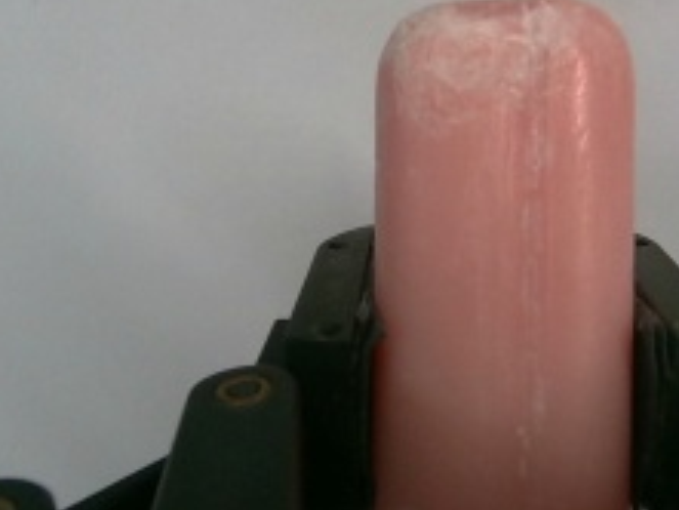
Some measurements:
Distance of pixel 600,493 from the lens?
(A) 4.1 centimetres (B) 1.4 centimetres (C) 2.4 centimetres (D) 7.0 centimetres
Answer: D
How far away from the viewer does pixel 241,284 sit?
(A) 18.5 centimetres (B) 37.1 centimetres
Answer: A
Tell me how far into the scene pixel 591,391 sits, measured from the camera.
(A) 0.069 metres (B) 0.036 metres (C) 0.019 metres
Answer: A
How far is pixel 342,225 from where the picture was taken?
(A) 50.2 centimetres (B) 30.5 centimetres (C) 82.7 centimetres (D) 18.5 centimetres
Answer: D
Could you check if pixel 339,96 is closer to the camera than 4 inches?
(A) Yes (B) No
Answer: B
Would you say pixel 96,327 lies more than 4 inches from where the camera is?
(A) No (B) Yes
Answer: B
